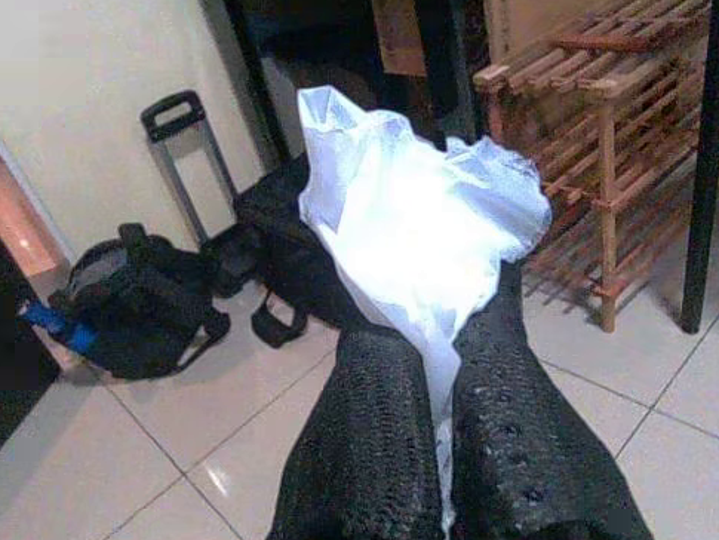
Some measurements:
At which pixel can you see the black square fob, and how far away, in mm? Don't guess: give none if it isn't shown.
none
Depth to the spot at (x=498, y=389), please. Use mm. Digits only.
68
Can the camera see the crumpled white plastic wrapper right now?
Yep
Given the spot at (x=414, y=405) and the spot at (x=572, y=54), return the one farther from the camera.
spot at (x=572, y=54)
